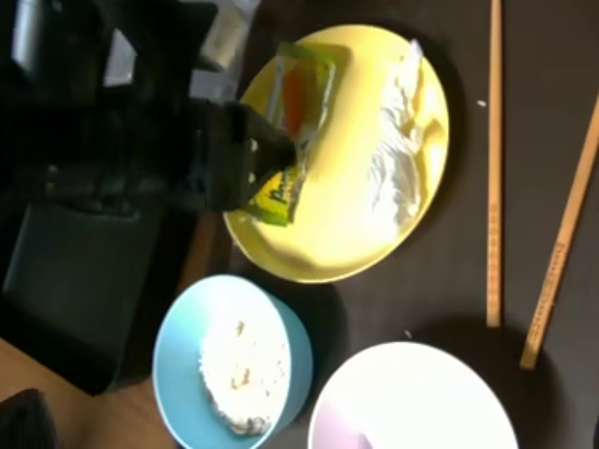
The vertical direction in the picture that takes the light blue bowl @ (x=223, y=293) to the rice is down.
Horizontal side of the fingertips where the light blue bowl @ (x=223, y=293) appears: left
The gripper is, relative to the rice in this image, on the right.
